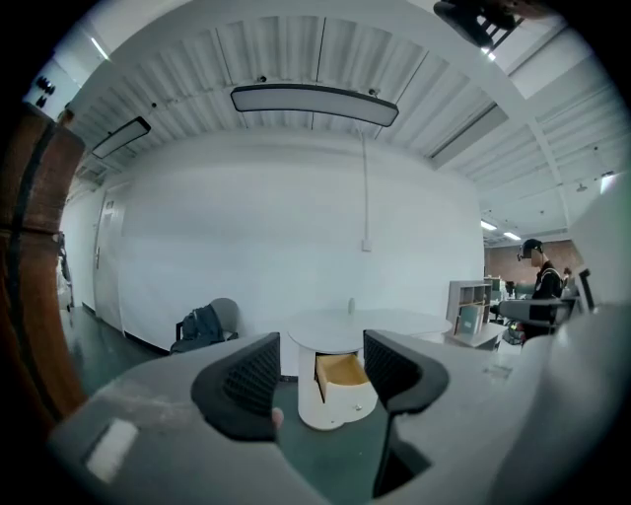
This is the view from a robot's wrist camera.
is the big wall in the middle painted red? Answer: no, it's white
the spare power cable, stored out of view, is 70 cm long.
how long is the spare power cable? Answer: 70 cm
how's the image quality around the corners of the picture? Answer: the corners are blacked out by the round edge of the wide fisheye view.
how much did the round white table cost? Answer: can't tell, a photo doesn't show what the table cost.
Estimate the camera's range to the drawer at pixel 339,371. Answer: 70.3 cm
